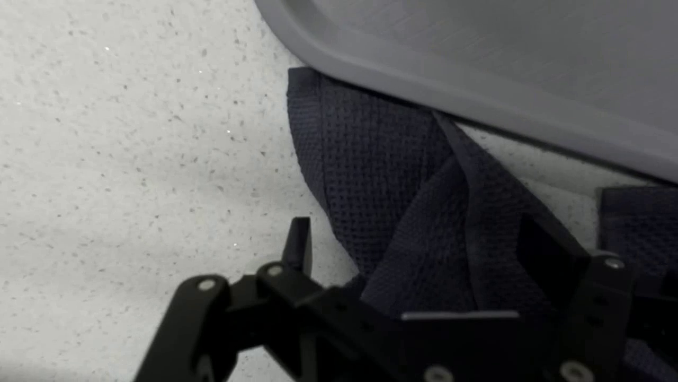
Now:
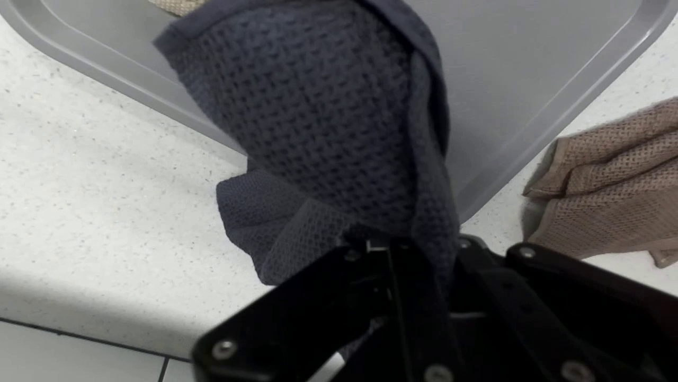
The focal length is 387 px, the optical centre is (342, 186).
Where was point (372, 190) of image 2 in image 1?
moved
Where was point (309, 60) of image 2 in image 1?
moved
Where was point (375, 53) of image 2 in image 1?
moved
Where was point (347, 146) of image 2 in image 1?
moved
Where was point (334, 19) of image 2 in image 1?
moved
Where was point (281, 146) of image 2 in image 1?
moved
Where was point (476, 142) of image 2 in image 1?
out of view
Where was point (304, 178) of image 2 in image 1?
moved
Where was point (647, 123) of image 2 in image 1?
out of view
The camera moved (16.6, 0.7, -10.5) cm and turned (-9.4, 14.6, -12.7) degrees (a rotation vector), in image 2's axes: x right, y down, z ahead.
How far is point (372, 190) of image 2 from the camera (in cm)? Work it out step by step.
Same point in image 1: it moved, so can't triangulate
Depth ≈ 13.3 cm
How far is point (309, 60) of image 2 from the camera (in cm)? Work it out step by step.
Same point in image 1: it moved, so can't triangulate
Depth ≈ 12.5 cm
